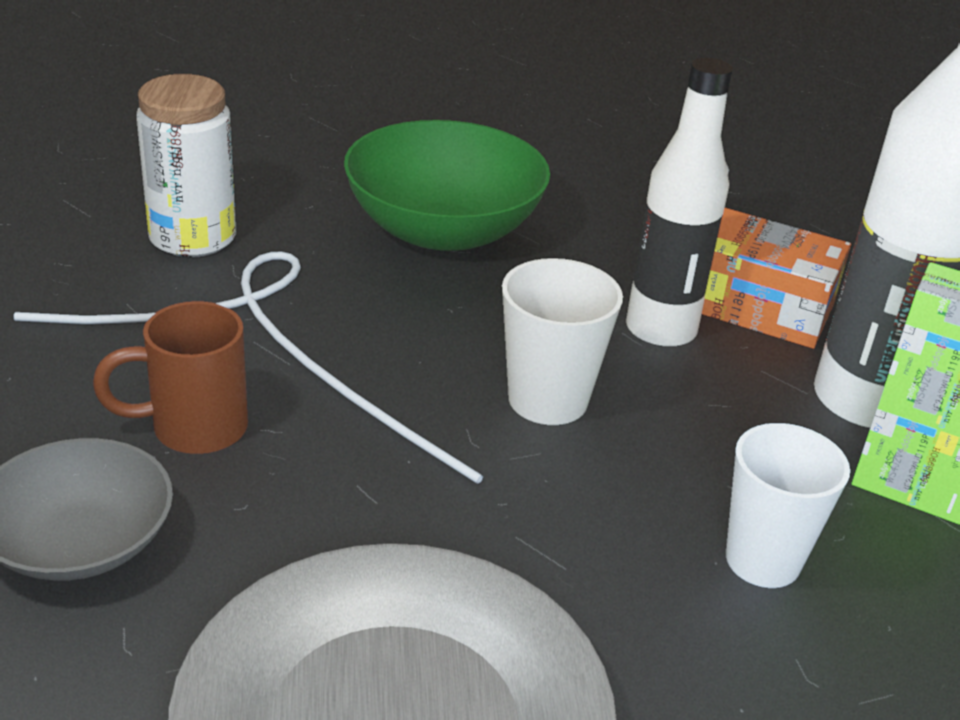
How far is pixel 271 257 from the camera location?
107.3cm

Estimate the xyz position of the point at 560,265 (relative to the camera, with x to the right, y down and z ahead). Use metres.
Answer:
(0.060, -0.071, 0.921)

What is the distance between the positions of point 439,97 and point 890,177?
63.6 cm

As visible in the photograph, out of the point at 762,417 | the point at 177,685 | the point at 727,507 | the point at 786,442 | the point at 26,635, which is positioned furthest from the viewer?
the point at 762,417

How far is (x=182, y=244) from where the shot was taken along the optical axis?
105.7 cm

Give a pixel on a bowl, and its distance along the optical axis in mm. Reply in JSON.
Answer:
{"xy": [79, 507], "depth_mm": 811}

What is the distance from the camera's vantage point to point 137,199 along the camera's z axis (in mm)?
1144

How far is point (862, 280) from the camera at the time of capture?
2.945ft

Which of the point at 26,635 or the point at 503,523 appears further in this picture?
the point at 503,523

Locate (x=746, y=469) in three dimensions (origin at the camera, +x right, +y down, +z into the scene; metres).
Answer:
(0.164, 0.067, 0.759)

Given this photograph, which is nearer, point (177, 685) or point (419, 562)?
point (177, 685)

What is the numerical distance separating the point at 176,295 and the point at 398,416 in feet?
0.782

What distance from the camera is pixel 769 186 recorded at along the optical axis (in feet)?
4.120

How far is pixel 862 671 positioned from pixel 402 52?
0.959 metres

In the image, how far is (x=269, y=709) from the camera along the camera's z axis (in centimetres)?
69.4

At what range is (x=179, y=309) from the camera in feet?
2.843

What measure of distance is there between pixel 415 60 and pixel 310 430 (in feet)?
2.244

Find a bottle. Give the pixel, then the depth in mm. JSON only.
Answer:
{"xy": [683, 215], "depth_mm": 944}

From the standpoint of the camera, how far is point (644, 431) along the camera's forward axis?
0.923m
